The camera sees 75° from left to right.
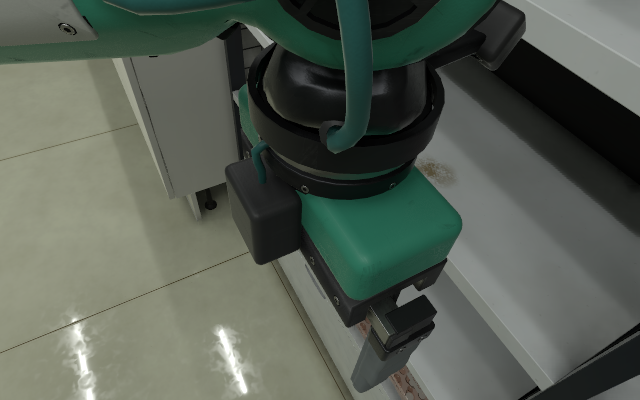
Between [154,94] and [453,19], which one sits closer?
[453,19]

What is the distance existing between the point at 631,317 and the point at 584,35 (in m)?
0.34

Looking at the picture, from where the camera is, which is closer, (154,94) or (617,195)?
(617,195)

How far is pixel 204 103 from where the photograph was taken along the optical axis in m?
1.13

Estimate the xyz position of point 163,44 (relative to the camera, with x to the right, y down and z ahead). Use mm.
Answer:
(-45, -44, 120)

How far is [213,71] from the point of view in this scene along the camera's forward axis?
1078mm

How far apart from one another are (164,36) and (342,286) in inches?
3.92

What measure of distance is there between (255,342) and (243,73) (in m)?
0.75

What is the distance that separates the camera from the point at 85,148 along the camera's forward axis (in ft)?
5.45

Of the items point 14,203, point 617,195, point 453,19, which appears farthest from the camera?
point 14,203

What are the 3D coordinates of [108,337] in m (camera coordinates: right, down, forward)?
(-0.605, 0.394, 1.196)

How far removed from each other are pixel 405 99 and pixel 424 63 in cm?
3.6

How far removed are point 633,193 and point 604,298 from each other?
194 millimetres

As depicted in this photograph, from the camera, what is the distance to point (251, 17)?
9.8cm

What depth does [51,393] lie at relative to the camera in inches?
43.10

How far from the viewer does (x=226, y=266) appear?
4.475 feet

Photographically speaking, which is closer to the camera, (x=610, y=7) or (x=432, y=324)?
(x=432, y=324)

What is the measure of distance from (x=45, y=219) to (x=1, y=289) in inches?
10.50

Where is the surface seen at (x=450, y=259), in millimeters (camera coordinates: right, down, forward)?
(151, 69, 484)

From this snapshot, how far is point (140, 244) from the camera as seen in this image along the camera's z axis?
55.01 inches

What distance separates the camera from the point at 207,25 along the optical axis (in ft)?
0.34

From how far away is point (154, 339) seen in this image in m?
1.20

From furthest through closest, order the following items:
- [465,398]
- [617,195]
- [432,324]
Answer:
[465,398]
[617,195]
[432,324]
